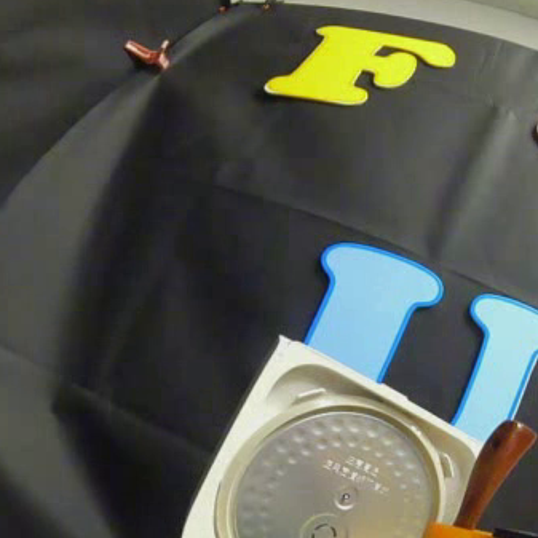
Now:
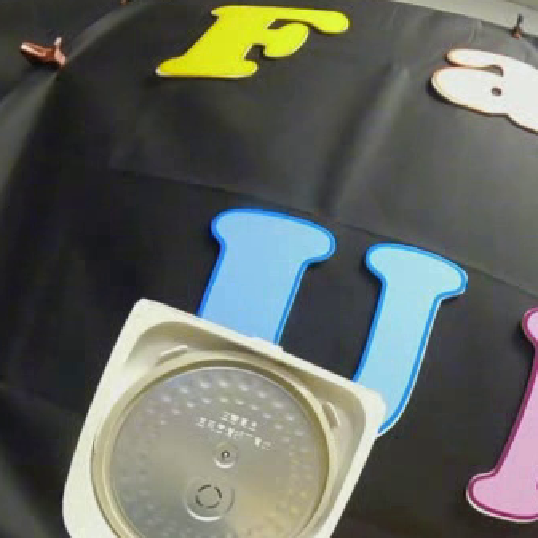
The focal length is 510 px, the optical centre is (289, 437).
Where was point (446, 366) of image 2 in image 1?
[537, 419]
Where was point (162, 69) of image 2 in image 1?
[270, 87]
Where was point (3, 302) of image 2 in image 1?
[97, 310]
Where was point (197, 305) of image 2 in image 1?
[306, 338]
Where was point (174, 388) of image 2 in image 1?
[307, 430]
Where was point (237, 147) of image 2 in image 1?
[347, 178]
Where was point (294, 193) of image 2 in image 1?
[403, 233]
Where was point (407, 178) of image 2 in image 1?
[511, 227]
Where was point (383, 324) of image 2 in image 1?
[483, 374]
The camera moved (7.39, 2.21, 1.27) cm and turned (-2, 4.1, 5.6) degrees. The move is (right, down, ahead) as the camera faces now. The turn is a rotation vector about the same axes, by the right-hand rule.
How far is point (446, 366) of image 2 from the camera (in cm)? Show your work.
Same point in image 1: (537, 419)
Lens distortion: too large to triangulate
Estimated depth ≈ 60.5 cm
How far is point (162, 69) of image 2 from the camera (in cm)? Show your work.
Same point in image 1: (270, 87)
Lens distortion: too large to triangulate
Estimated depth ≈ 66.6 cm
